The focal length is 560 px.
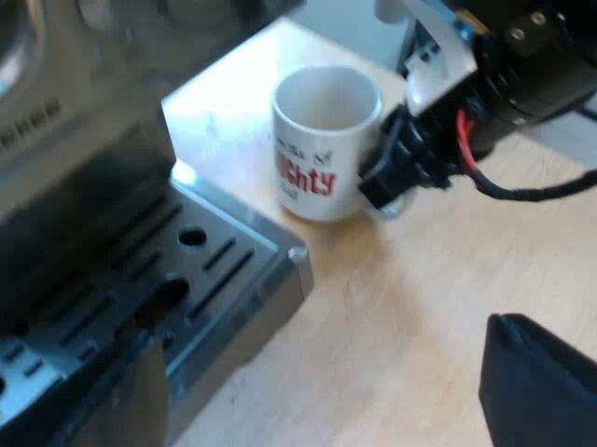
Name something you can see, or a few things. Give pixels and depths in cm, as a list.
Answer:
- white mug (322, 140): 38.4 cm
- wooden table (420, 307): 43.7 cm

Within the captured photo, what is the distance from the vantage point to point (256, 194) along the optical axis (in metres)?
0.491

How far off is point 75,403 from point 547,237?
1.565ft

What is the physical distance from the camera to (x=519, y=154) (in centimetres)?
55.8

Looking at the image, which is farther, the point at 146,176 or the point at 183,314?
the point at 146,176

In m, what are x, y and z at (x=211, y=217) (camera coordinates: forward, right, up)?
(0.396, -0.066, 0.014)

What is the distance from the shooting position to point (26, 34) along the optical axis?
5.68 inches

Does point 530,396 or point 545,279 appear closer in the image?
point 530,396

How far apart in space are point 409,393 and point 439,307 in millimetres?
78

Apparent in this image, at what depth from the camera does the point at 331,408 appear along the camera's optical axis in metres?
0.381

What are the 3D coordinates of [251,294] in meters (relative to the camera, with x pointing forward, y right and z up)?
(0.360, -0.035, -0.036)

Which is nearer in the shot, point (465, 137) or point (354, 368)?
point (465, 137)

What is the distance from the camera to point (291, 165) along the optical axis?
1.365 feet

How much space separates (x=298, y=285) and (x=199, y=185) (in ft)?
0.346

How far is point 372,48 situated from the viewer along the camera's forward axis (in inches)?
51.34

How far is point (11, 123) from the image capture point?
154 mm

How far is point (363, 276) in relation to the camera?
0.450 meters

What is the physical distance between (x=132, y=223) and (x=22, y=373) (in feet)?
0.383
